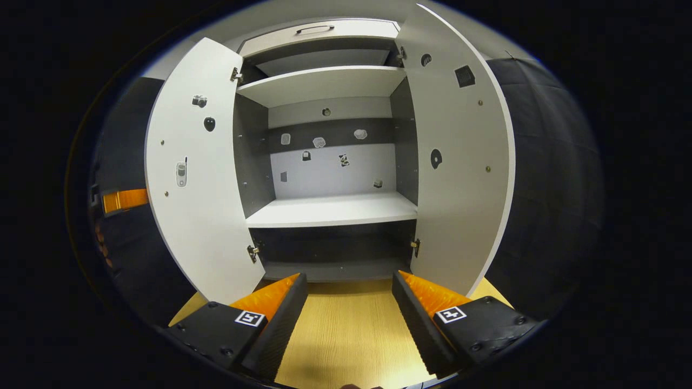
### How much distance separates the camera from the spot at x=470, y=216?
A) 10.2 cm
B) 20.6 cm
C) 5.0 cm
B

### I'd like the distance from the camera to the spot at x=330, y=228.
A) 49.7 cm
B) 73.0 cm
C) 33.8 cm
B

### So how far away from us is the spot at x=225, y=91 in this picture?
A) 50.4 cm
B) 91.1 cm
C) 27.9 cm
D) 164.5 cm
C

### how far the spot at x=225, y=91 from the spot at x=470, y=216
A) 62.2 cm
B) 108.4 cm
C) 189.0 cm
A

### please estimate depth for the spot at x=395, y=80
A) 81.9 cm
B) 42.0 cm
B

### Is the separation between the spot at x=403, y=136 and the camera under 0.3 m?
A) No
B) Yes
A

